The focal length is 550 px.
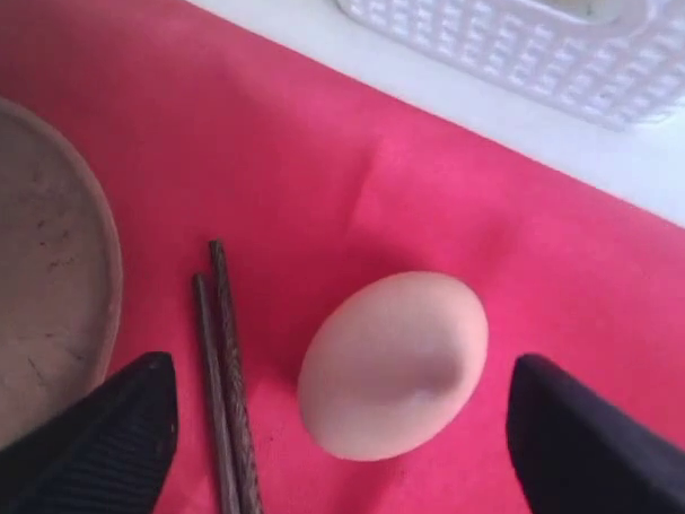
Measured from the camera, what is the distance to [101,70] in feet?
0.631

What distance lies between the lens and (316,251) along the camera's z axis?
179 millimetres

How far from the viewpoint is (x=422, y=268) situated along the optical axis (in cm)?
17.5

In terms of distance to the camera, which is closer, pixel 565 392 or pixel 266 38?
pixel 565 392

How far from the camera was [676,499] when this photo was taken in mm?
68

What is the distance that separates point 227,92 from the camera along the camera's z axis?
18.7 centimetres

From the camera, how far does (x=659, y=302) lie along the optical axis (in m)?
0.166

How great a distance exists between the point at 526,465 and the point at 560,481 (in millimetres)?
13

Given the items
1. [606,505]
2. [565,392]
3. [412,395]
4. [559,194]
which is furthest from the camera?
[559,194]

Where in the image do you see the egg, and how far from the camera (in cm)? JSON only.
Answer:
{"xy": [394, 363], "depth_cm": 14.2}

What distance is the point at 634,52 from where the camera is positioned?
141 mm

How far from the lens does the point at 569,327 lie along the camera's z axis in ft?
0.551

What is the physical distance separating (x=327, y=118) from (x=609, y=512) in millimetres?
139

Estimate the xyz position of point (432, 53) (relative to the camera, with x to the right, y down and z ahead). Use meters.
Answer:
(0.032, -0.071, 0.193)

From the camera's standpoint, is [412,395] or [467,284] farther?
[467,284]

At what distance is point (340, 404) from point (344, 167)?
7.6cm

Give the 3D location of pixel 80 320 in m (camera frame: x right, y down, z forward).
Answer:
(-0.081, 0.020, 0.175)

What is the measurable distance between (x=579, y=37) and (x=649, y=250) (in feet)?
0.217
